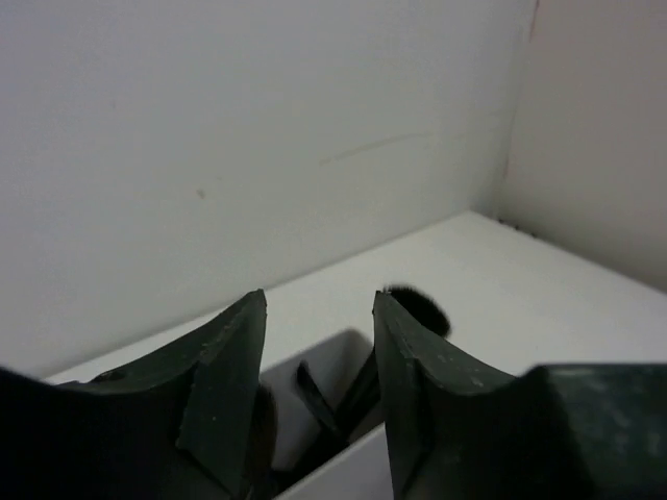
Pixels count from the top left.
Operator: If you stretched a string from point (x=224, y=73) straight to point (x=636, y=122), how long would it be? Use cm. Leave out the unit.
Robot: 49.4
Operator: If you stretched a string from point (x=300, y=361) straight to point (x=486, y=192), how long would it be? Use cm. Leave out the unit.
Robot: 56.0
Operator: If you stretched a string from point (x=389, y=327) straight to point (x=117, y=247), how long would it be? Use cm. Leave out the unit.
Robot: 32.3
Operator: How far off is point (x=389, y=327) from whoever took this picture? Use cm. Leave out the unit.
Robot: 10.9
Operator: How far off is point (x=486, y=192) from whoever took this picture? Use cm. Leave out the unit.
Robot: 67.7
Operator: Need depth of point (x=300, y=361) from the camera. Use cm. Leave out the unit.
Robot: 20.9
